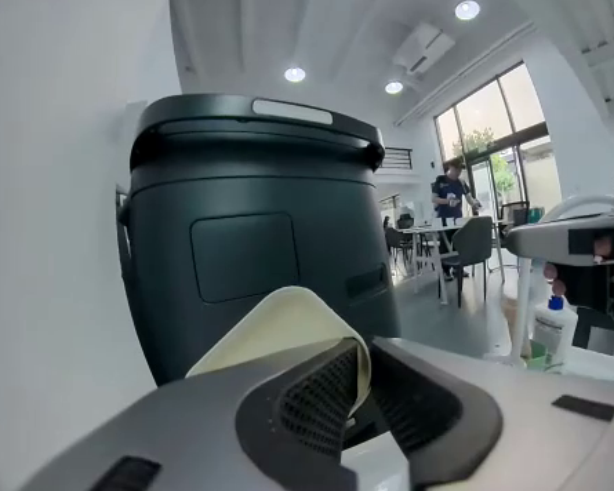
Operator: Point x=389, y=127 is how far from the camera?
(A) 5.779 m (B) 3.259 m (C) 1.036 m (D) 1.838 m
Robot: A
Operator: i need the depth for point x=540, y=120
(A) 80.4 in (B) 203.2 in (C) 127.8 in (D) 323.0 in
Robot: A
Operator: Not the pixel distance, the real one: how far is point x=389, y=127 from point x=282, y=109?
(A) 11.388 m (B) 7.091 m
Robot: B
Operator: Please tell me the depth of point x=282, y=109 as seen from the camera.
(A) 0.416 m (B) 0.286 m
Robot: B
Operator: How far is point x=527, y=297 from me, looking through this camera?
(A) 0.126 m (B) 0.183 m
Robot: B
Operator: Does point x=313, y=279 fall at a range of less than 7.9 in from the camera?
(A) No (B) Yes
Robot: A
